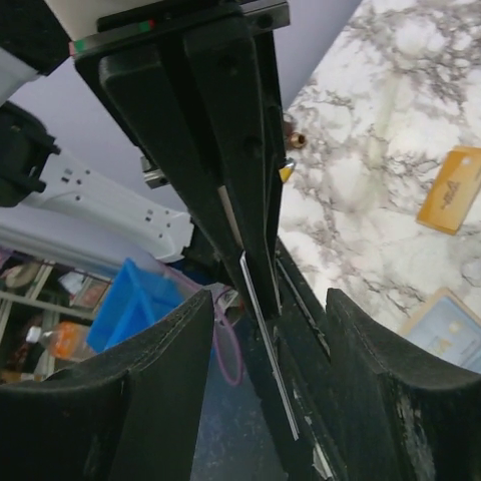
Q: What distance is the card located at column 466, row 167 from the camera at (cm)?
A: Maybe 41.7 cm.
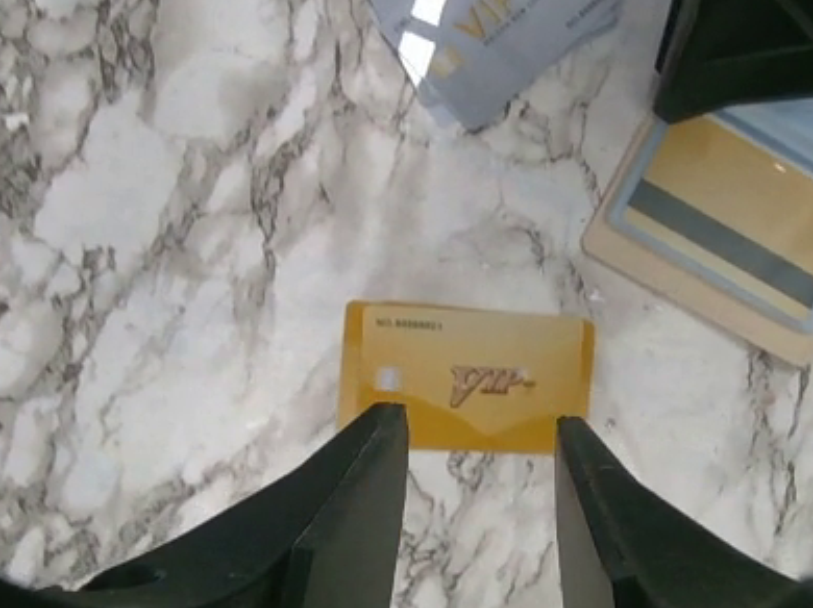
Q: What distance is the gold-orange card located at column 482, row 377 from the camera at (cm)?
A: Maybe 31.7 cm.
